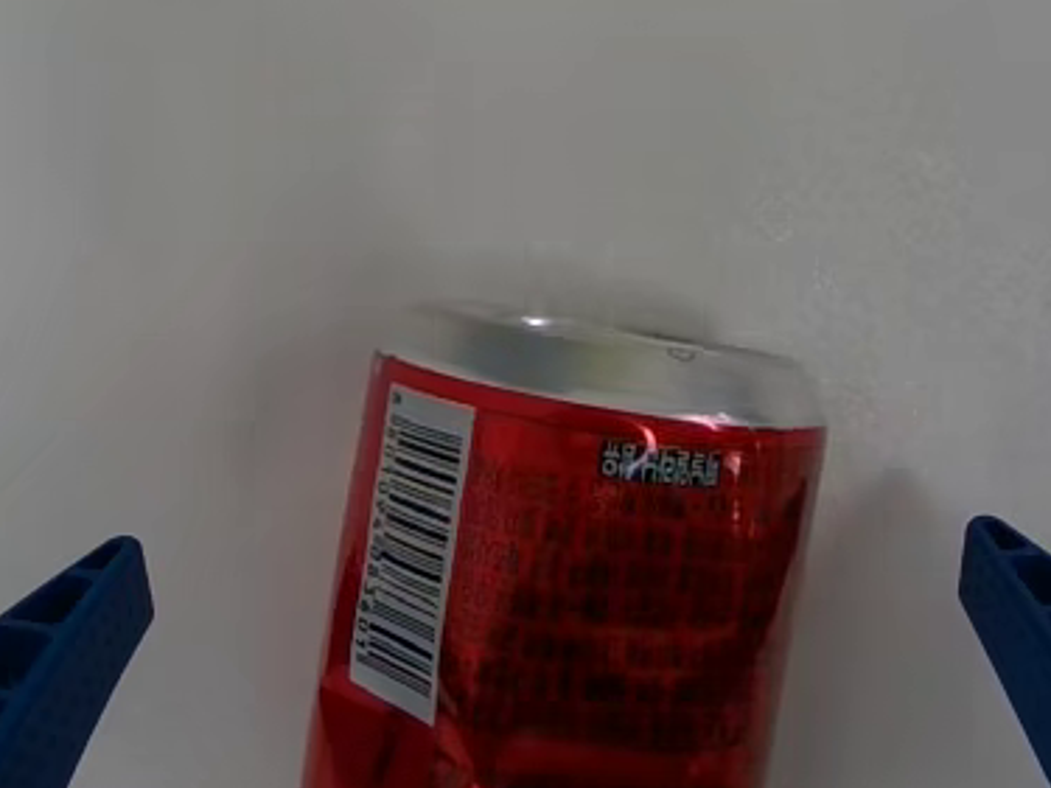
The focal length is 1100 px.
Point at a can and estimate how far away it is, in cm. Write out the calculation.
Position in the image: (547, 747)
Edges: (314, 710), (759, 785)
Span in the image = √((759 - 314)² + (785 - 710)²) = 451 px
Physical span ≈ 4.8 cm
Distance = focal length × physical span / span in the image = 1100 × 4.8 / 451 = 11.7 cm
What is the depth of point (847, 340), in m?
0.15
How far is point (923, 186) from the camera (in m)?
0.15
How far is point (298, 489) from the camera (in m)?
0.16
